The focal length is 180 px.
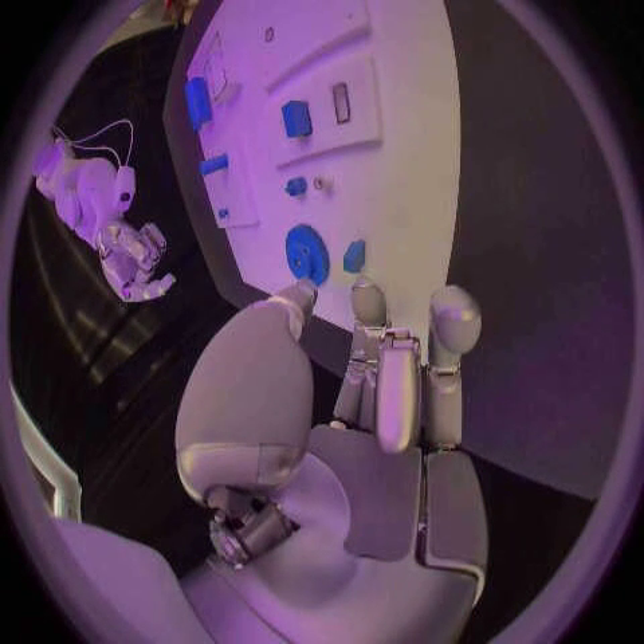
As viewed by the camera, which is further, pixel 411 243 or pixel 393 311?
pixel 393 311

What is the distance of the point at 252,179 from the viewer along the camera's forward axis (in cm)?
20.0

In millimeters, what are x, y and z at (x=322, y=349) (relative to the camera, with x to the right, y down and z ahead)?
(0, 40, 320)

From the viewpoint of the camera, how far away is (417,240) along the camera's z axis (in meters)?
0.126

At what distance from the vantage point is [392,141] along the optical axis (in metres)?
0.098

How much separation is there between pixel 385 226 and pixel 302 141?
95mm

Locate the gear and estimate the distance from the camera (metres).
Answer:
(307, 251), 0.189 metres

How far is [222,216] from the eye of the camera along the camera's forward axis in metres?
0.264

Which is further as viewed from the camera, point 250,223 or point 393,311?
point 250,223

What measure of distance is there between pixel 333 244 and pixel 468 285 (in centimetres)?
13.2

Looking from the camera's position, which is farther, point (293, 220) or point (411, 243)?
point (293, 220)

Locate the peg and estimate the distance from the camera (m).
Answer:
[354, 254], 0.151 m

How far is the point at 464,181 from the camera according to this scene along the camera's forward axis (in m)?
0.085

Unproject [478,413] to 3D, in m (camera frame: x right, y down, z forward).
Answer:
(0.189, 0.090, 0.162)

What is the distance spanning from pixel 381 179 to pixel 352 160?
28mm

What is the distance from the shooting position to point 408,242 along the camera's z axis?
0.132 metres

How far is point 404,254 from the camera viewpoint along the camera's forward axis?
14.0cm

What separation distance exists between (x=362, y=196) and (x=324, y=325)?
17.1 centimetres

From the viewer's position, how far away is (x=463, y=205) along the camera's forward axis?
0.093 m
